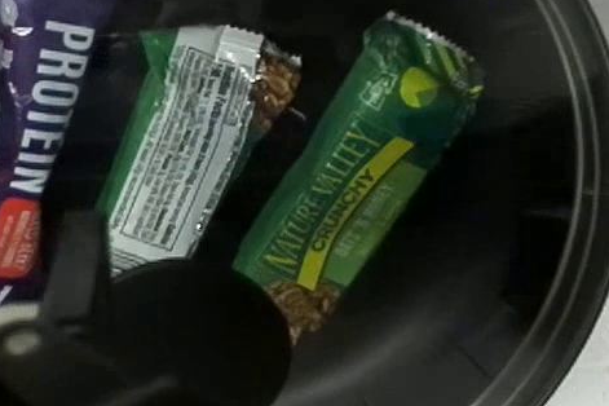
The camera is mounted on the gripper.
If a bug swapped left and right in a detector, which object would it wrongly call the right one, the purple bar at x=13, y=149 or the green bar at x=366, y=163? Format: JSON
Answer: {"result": "the purple bar"}
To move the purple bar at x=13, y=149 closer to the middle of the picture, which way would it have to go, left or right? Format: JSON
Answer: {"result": "right"}
